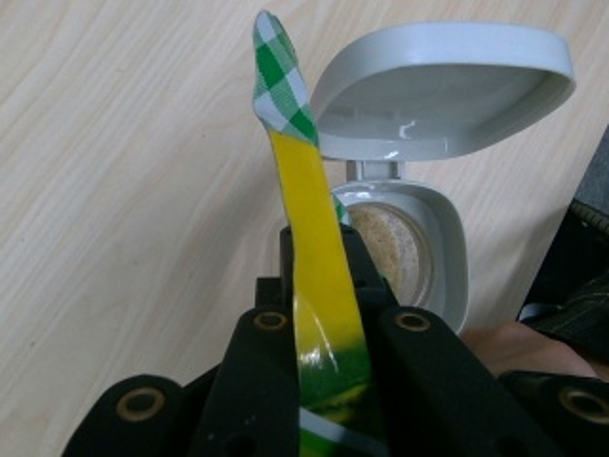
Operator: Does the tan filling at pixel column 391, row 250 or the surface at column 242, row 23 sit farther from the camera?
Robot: the surface at column 242, row 23
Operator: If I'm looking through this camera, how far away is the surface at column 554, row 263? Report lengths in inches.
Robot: ~12.9 in
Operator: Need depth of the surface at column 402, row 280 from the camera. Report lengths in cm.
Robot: ~19.9 cm
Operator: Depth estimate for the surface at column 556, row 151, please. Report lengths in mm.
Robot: ~318 mm
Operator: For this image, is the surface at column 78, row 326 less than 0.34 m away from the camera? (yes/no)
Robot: yes
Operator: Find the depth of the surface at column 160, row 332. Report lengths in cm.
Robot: ~25.4 cm
